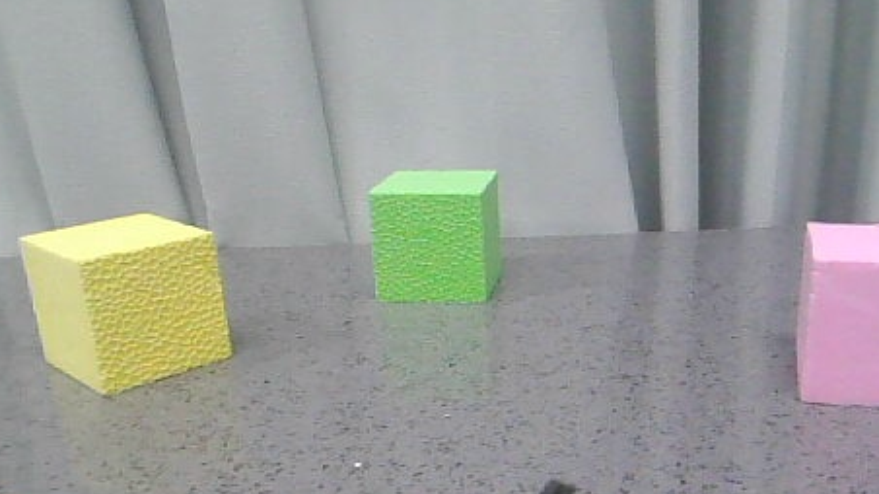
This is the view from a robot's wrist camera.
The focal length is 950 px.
If this photo were printed on thin paper and viewed from the printed side, on which side would the block seen at (129, 304) be: left or right?
=> left
Would cropping away the left half of the photo leave the block seen at (129, 304) in it?
=> no
